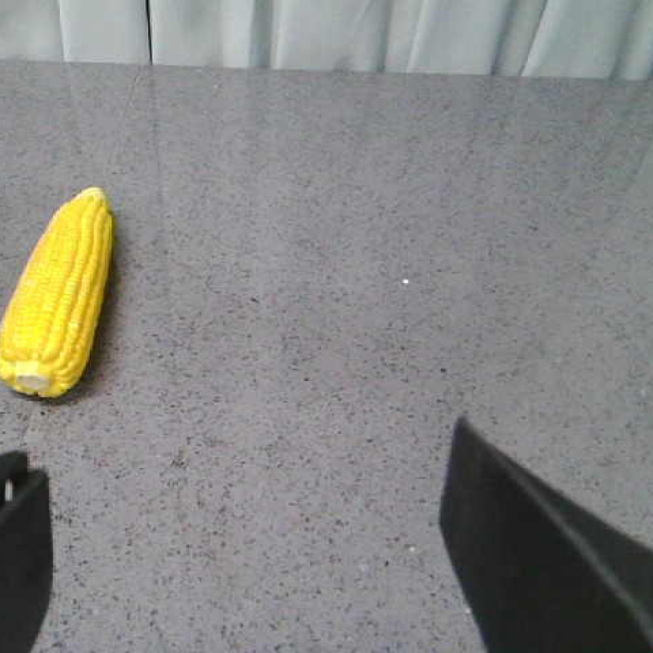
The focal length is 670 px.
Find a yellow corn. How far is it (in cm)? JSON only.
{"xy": [45, 333], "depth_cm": 35.7}
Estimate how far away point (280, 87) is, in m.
0.67
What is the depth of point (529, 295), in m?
0.45
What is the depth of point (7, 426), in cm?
36.8
